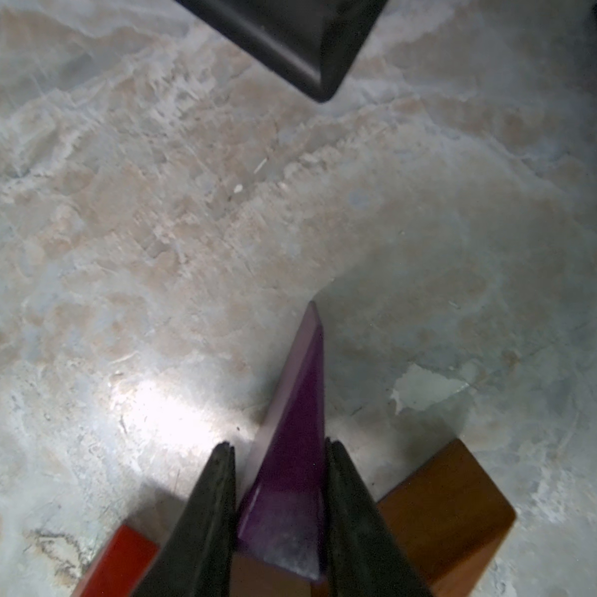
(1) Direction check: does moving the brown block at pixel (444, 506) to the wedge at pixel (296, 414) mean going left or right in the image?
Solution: left
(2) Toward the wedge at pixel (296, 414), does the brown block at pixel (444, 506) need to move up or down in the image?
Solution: up
